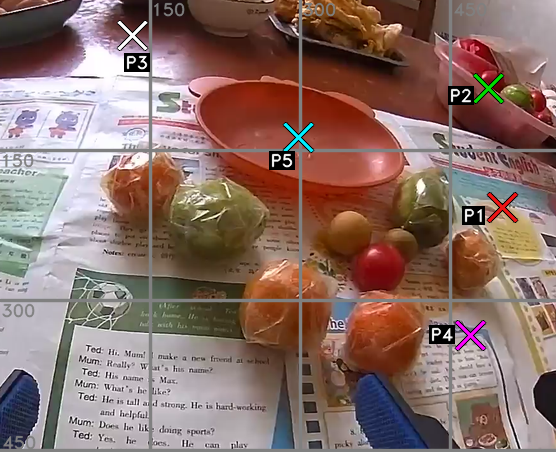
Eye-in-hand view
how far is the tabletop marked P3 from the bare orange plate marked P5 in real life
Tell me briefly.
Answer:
About 27.1 cm.
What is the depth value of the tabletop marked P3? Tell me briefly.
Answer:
41.9 cm from the camera.
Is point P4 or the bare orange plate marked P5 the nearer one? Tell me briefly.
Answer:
Going with point P4.
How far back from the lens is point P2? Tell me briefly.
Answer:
Roughly 38.8 cm.
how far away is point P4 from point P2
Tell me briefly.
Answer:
Looks like 30.8 cm.
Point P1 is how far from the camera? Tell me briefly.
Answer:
Depth: 34.9 cm.
